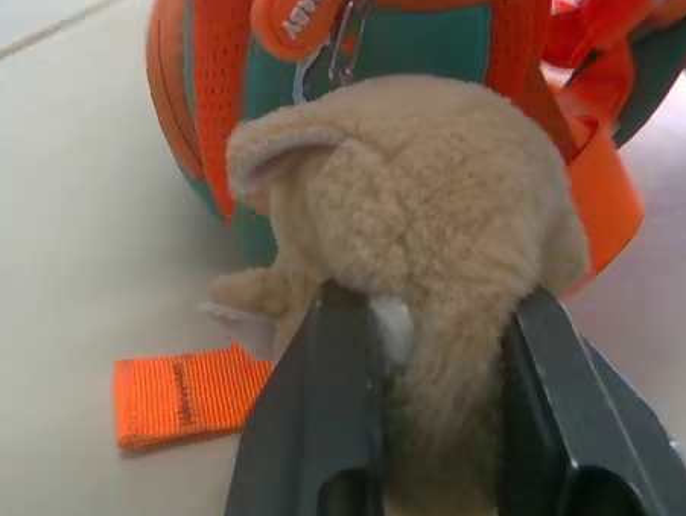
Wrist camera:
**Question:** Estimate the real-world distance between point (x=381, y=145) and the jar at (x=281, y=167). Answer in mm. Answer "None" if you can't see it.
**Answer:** None

